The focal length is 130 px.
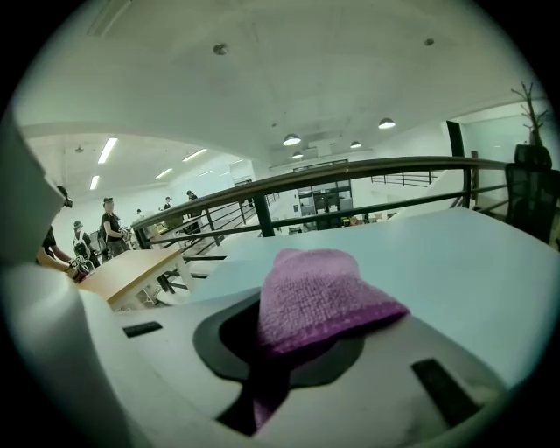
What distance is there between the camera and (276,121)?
3376 mm

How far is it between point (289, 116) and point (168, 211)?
399.1 centimetres

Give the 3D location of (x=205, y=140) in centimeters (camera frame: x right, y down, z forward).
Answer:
(-144.9, -155.5, 209.9)

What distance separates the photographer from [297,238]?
21.27 inches

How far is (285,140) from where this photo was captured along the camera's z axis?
3.294 meters

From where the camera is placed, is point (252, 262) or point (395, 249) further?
point (252, 262)

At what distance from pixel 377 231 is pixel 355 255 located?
187mm

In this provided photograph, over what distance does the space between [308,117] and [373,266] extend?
14.812 feet

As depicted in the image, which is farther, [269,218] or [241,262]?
[269,218]

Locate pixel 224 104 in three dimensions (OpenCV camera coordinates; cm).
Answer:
(-122.1, -253.9, 217.8)

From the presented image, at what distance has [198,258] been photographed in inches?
34.92

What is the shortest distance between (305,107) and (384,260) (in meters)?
4.137

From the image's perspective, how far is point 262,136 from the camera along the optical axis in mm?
4085

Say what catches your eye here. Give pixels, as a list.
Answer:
- cloth (317, 300)

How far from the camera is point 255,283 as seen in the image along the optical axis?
324mm

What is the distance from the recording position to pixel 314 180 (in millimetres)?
563

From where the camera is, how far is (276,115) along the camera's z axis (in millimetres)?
3147

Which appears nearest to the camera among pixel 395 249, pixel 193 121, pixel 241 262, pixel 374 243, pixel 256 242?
pixel 395 249
